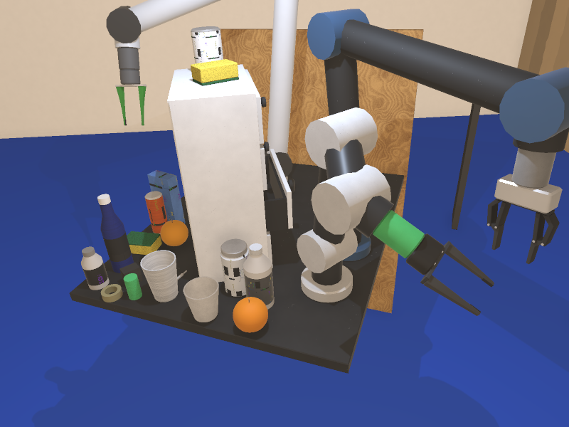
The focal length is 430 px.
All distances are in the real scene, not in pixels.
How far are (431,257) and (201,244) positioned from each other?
58.2 cm

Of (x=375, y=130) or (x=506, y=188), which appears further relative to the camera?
(x=375, y=130)

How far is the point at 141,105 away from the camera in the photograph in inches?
53.89

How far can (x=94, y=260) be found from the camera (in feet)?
3.682

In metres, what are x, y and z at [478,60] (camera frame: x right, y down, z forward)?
(0.345, -0.272, 0.759)

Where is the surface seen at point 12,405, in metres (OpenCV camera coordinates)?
(-1.083, 0.763, 1.698)

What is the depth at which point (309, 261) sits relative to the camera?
1049 millimetres

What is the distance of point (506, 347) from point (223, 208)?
1.480m

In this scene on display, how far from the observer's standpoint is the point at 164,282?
3.490 feet

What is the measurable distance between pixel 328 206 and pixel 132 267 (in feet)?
2.109

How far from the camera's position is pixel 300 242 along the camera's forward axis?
3.440 ft

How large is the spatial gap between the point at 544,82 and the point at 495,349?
151.1 cm

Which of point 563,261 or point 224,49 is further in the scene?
point 563,261

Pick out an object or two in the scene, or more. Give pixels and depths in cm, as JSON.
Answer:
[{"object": "sponge", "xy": [144, 242], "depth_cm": 127.7}, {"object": "box", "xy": [168, 193], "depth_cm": 134.6}, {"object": "cup", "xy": [161, 277], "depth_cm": 105.1}, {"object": "bottle", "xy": [259, 275], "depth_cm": 100.2}]

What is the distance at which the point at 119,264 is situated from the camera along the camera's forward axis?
3.937ft

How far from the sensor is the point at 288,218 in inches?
43.95

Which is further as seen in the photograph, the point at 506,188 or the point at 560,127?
the point at 506,188

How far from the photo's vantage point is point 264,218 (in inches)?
42.84
